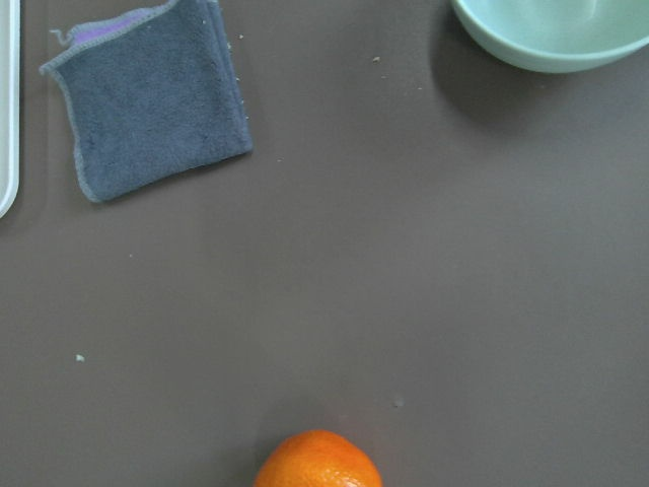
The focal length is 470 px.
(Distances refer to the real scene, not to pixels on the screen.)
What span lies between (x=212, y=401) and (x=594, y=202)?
10.54 inches

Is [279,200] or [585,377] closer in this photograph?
[585,377]

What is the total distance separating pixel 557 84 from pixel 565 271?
4.50 inches

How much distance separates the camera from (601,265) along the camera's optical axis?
0.272 metres

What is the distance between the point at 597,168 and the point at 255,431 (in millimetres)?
265

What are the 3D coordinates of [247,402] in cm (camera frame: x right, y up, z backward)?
(-5.0, -10.4, -30.3)

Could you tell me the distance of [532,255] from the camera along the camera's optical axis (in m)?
0.280

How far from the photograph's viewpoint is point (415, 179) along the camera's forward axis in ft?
0.977

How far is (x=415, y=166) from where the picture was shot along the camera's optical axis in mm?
299

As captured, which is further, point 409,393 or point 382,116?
point 382,116

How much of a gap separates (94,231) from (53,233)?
0.034 meters

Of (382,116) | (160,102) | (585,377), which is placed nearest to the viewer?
(585,377)

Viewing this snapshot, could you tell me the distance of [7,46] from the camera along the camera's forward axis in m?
0.356

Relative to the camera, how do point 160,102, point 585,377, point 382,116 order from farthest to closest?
point 160,102
point 382,116
point 585,377

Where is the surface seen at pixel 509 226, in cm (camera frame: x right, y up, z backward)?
(11.1, 0.9, -28.4)

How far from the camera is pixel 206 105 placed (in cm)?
31.8

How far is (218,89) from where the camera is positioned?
0.315 meters

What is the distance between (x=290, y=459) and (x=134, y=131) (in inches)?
9.35

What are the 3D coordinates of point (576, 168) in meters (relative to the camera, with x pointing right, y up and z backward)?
(0.150, 0.044, -0.280)

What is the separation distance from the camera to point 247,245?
1.032 ft

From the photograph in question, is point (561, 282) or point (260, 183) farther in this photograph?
point (260, 183)

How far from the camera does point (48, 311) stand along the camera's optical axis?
1.110 feet
